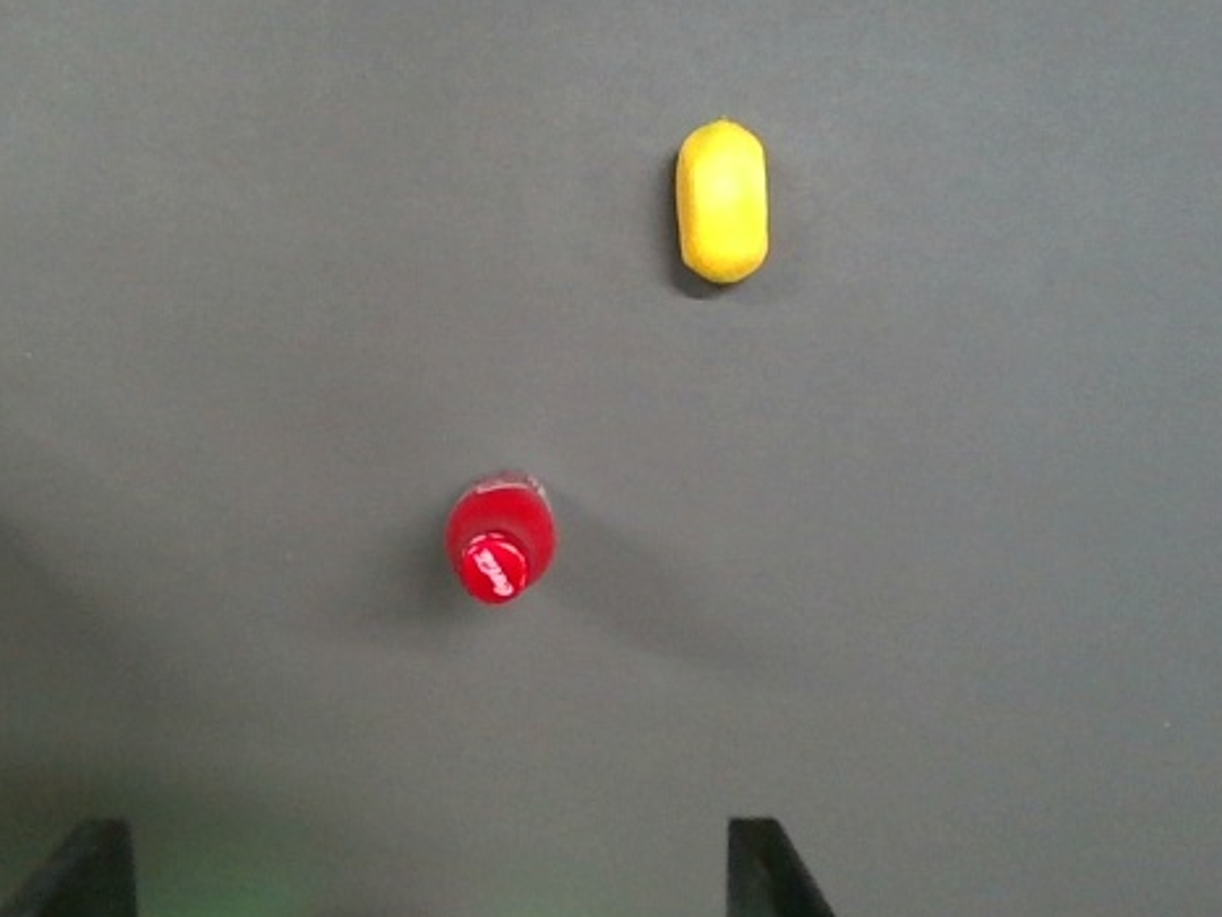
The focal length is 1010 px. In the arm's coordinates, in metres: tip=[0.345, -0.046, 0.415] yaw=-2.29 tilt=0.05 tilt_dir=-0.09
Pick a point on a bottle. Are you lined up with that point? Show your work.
Bottle: at (502, 531)
Where the gripper would land: (479, 572)
Offset right in the image ≈ 0.009 m
Offset up in the image ≈ 0.014 m
Image right, in the arm's axes = (cos(yaw), sin(yaw)) = (cos(-2.29), sin(-2.29)) = (-0.659, -0.752)
Image up, in the arm's axes = (-sin(yaw), cos(yaw)) = (0.752, -0.659)
Move = offset right * image right + offset up * image up = 0.009 * (-0.659, -0.752) + 0.014 * (0.752, -0.659) = (0.005, -0.016) m
Target = tip + move = (0.345, -0.046) + (0.005, -0.016) = (0.350, -0.062) m
Distance to move = sqrt(0.005^2 + (-0.016)^2) = 0.017 m
Lined up (within 0.02 m)? 0.017 < 0.02, so yes
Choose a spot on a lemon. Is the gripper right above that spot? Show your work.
Lemon: at (721, 158)
Where the gripper would land: (479, 572)
Offset right in the image ≈ 0.123 m
Offset up in the image ≈ 0.187 m
Image right, in the arm's axes = (cos(yaw), sin(yaw)) = (cos(-2.29), sin(-2.29)) = (-0.659, -0.752)
Image up, in the arm's axes = (-sin(yaw), cos(yaw)) = (0.752, -0.659)
Move = offset right * image right + offset up * image up = 0.123 * (-0.659, -0.752) + 0.187 * (0.752, -0.659) = (0.060, -0.216) m
Target = tip + move = (0.345, -0.046) + (0.060, -0.216) = (0.405, -0.262) m
Distance to move = sqrt(0.060^2 + (-0.216)^2) = 0.224 m
Lined up (within 0.02 m)? 0.224 >= 0.02, so no
